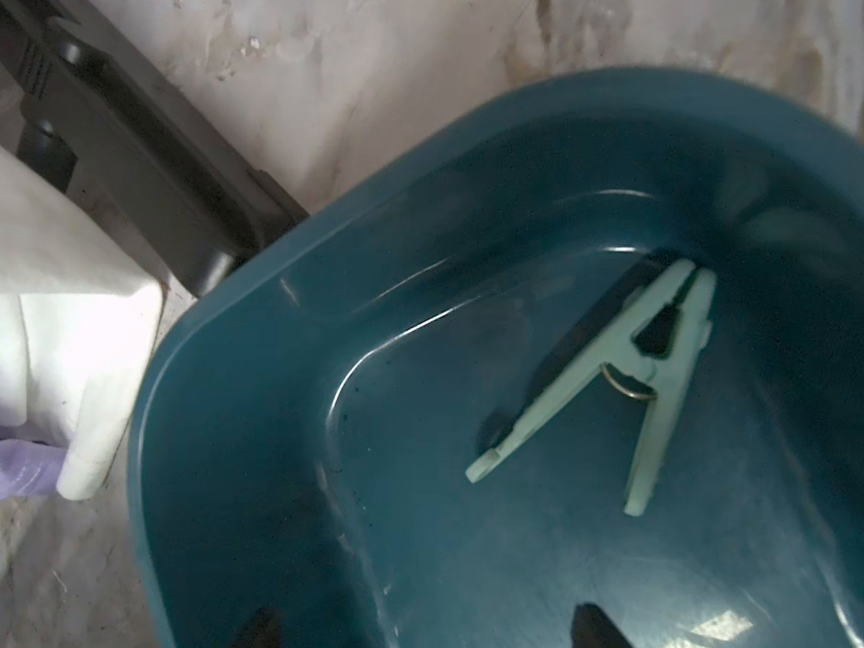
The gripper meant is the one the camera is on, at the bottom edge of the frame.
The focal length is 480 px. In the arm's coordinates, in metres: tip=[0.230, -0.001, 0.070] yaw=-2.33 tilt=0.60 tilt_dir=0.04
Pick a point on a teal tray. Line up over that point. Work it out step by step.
Teal tray: at (273, 347)
Going straight down, the gripper lands at: (514, 527)
Error right in the image ≈ -0.057 m
Error up in the image ≈ 0.051 m
Image right, in the arm's axes = (cos(yaw), sin(yaw)) = (cos(-2.33), sin(-2.33)) = (-0.688, -0.725)
Image up, in the arm's axes = (-sin(yaw), cos(yaw)) = (0.725, -0.688)
Move = error right × image right + error up × image up = -0.057 × (-0.688, -0.725) + 0.051 × (0.725, -0.688) = (0.076, 0.006) m
Goal = tip + move = (0.230, -0.001) + (0.076, 0.006) = (0.306, 0.005) m
Distance to move = √(0.076² + 0.006²) = 0.076 m
Lined up before moving (within 0.02 m)? 0.076 ≥ 0.02, so no
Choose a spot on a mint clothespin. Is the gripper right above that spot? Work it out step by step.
Mint clothespin: at (593, 363)
Going straight down, the gripper lands at: (514, 527)
Error right in the image ≈ 0.023 m
Error up in the image ≈ 0.048 m
Image right, in the arm's axes = (cos(yaw), sin(yaw)) = (cos(-2.33), sin(-2.33)) = (-0.688, -0.725)
Image up, in the arm's axes = (-sin(yaw), cos(yaw)) = (0.725, -0.688)
Move = error right × image right + error up × image up = 0.023 × (-0.688, -0.725) + 0.048 × (0.725, -0.688) = (0.019, -0.050) m
Goal = tip + move = (0.230, -0.001) + (0.019, -0.050) = (0.249, -0.051) m
Distance to move = √(0.019² + (-0.050)²) = 0.053 m
Lined up (within 0.02 m)? 0.053 ≥ 0.02, so no
